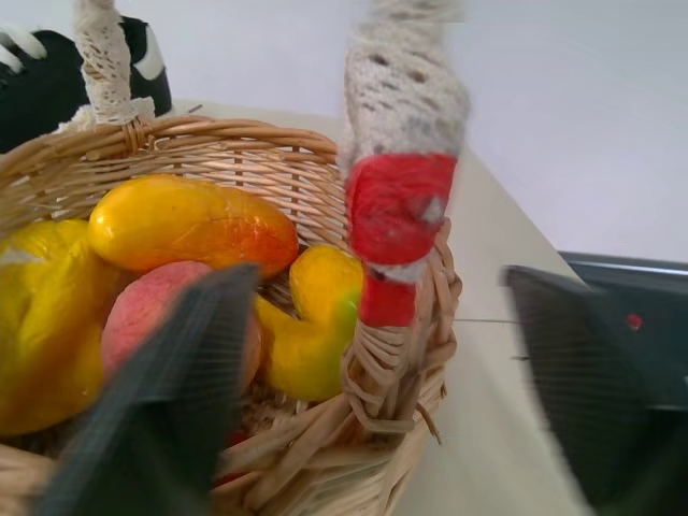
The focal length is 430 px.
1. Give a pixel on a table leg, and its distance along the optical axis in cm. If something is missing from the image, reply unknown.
unknown
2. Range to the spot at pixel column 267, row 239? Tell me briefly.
The spot at pixel column 267, row 239 has a depth from the camera of 21 centimeters.
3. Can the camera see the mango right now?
Yes.
